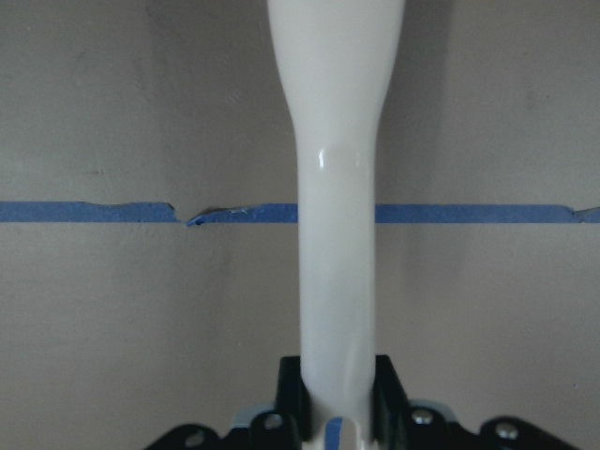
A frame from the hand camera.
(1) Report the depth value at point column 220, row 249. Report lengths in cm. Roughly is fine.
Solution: 20cm
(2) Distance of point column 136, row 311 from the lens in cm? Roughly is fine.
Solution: 22cm
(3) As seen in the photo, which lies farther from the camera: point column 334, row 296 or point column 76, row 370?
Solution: point column 76, row 370
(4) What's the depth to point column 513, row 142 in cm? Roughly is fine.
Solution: 19cm
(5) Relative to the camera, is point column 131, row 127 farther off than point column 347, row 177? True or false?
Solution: true
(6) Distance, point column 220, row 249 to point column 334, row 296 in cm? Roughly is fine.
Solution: 8cm
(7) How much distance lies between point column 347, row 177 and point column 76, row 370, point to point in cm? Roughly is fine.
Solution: 19cm
